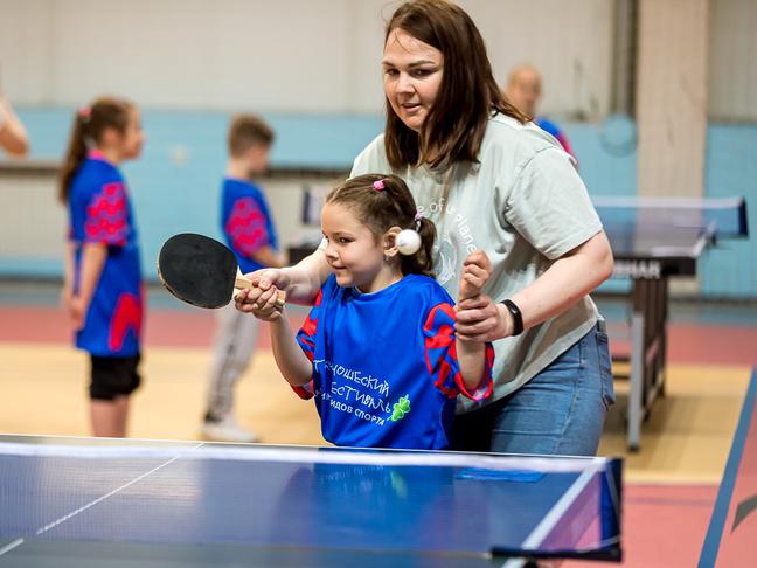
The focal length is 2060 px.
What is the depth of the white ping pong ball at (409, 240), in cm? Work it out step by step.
Endpoints: (394, 242), (421, 242)
Real size ≈ 5.1 cm
Apparent size = 421 − 394 = 27 px
Distance = focal length × real size / apparent size = 2060 × 5.1 / 27 = 389.1 cm
